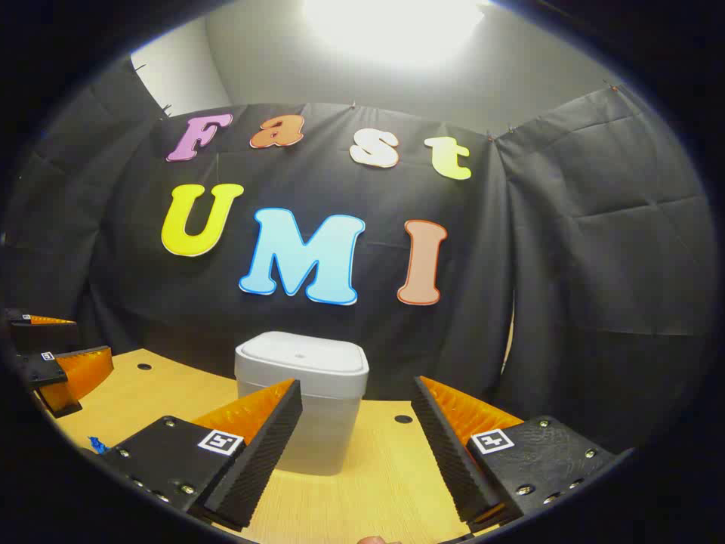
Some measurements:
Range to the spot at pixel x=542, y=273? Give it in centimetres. The spot at pixel x=542, y=273 sits about 58.5 centimetres away.
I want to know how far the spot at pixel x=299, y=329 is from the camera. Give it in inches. Looks like 26.1 inches.
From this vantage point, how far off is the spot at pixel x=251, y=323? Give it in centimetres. 64.4 centimetres, roughly.
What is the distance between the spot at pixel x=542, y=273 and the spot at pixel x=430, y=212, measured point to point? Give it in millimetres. Straight line: 427 millimetres.
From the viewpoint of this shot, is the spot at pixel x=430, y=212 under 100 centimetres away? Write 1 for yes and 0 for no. 1
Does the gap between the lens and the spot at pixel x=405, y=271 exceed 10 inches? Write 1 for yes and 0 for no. 1
